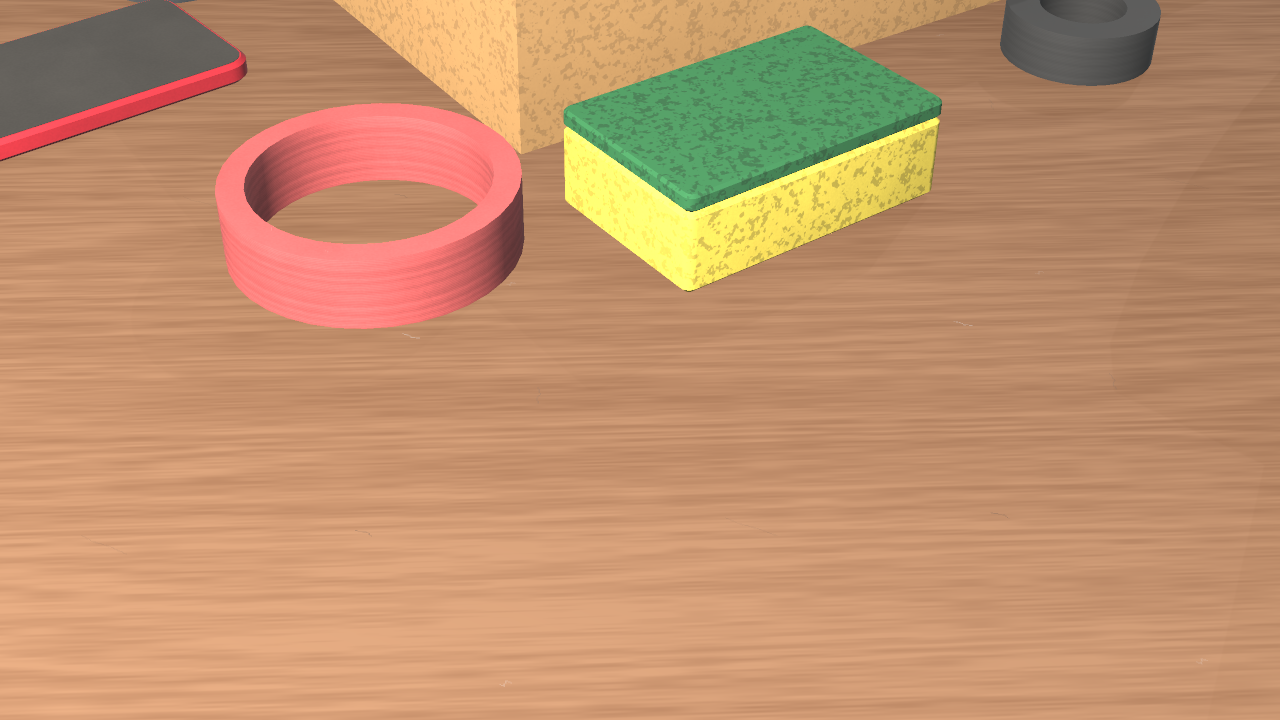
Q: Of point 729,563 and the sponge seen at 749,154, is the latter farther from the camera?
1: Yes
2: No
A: 1: Yes
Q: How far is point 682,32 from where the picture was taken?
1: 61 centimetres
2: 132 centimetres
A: 1: 61 centimetres
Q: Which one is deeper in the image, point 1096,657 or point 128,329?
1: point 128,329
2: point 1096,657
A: 1: point 128,329
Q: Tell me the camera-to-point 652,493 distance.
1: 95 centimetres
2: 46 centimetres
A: 2: 46 centimetres
